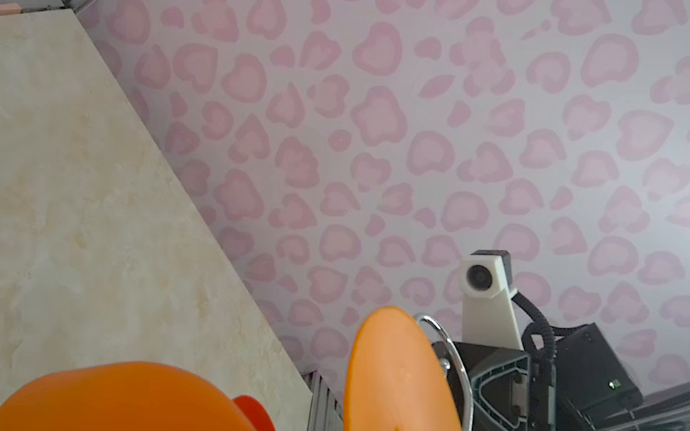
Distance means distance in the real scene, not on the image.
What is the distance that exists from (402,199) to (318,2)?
0.314m

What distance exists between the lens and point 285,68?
2.325 feet

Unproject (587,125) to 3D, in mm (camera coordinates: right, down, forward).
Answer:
(345, -125, 733)

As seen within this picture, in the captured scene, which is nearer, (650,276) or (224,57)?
(224,57)

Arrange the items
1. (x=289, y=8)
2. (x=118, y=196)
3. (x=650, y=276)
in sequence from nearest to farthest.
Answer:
(x=118, y=196), (x=289, y=8), (x=650, y=276)

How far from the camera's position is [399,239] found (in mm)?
817

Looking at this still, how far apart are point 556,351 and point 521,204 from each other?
1.154 feet

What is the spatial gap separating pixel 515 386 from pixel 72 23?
66.3cm

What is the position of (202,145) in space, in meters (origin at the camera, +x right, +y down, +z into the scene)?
(-0.238, -0.109, 0.760)

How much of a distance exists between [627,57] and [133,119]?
0.696 m

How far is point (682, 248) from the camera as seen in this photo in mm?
801

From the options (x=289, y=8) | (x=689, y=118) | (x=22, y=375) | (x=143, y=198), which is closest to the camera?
(x=22, y=375)

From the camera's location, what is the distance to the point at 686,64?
2.288 ft

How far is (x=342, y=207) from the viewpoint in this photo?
0.797m

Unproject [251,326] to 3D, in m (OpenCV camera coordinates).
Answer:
(-0.152, 0.164, 0.753)

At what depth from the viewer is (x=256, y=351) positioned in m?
0.738

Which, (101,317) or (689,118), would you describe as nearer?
(101,317)

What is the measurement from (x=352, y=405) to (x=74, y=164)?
519 mm

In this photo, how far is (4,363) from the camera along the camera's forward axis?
1.204ft

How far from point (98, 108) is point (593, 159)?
71.0 centimetres

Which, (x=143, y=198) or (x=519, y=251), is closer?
(x=143, y=198)

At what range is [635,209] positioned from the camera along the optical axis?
2.562 ft

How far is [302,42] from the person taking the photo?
2.273 ft
